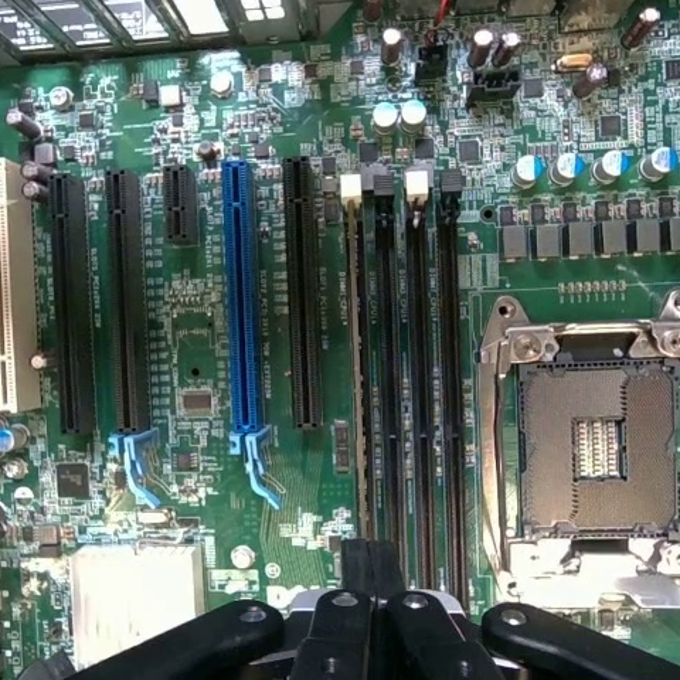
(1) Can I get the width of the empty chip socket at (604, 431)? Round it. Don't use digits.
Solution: Five centimetres
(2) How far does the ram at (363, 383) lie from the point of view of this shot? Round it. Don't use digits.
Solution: Nineteen centimetres
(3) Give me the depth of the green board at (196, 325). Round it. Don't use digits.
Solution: Twenty centimetres
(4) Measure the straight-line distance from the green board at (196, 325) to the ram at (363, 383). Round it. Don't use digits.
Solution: Six centimetres
